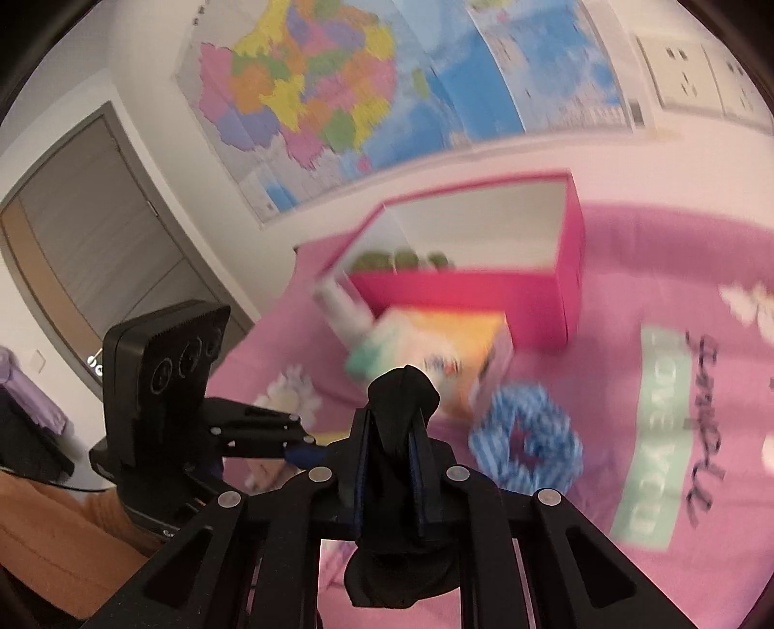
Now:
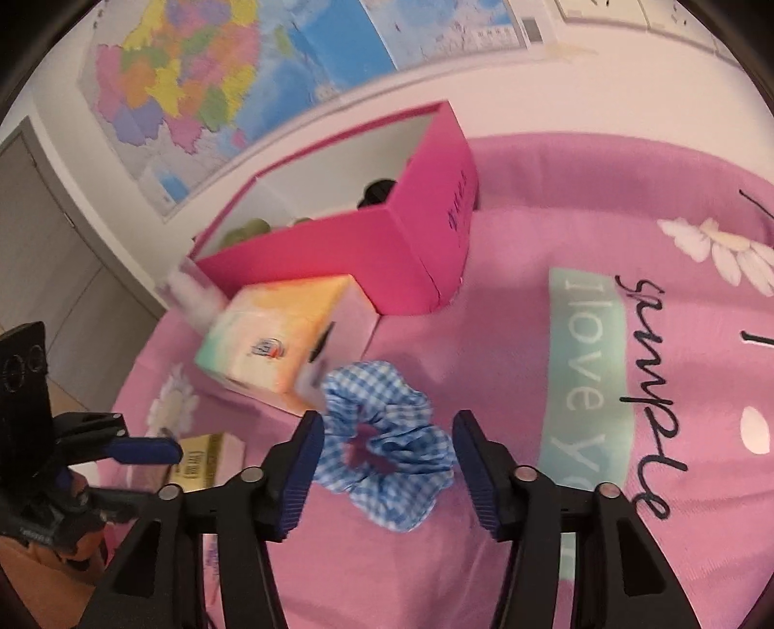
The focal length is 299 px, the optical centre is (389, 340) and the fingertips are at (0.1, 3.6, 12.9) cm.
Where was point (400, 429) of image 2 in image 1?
[548, 436]
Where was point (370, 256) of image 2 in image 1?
[523, 302]
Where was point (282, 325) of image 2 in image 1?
[452, 348]
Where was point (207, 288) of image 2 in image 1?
[357, 303]
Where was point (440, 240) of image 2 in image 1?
[572, 295]
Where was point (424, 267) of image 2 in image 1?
[564, 317]
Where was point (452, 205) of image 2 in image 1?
[577, 266]
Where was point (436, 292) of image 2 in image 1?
[566, 335]
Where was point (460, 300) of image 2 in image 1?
[577, 341]
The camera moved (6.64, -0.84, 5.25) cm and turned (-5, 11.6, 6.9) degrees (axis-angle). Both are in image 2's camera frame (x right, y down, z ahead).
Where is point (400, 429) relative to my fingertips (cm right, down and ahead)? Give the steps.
Match in image 1: (548, 436)
Lens distortion: too large to triangulate
Depth by eye ≈ 12.9 cm
Right of the camera ≈ 0.5 cm
Down from the camera ≈ 4.0 cm
Offset = (right, down, depth) − fingertips = (0.5, 4.0, 12.9) − (0.1, 3.6, 12.9) = (0.4, 0.4, 0.0) cm
Would closing now pinch that exact spot? yes
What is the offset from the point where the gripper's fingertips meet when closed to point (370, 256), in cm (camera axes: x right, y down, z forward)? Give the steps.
Match in image 1: (523, 302)
Lens distortion: too large to triangulate
Depth by eye ≈ 16.6 cm
Right of the camera = (x − centre x) × depth / focal length = (370 − 389) × 16.6 / 299 = -1.1 cm
Down from the camera = (y − centre y) × depth / focal length = (256 − 340) × 16.6 / 299 = -4.7 cm
Offset = (right, down, depth) − fingertips = (-1.1, -4.7, 16.6) − (0.1, 3.6, 12.9) = (-1.2, -8.3, 3.7) cm
Would closing now pinch that exact spot? no
